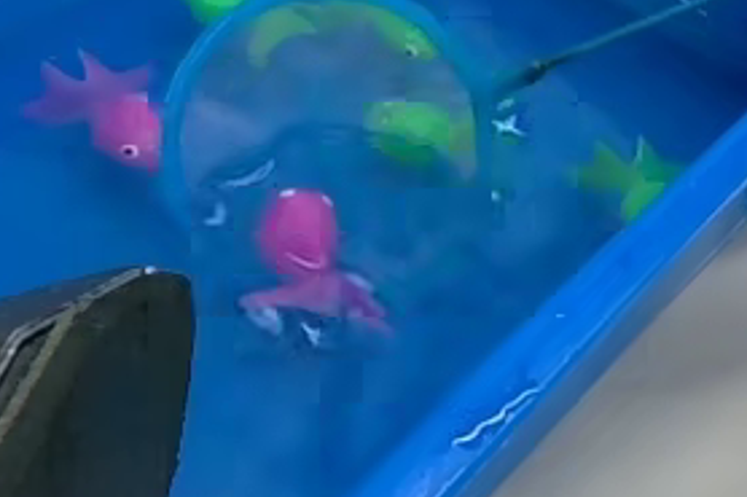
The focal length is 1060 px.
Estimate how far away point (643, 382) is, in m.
0.243
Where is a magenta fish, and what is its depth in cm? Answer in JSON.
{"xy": [296, 237], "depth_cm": 22.9}
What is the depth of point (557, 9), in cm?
31.2
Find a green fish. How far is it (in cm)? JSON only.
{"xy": [417, 132], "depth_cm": 25.0}
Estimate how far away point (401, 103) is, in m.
0.249
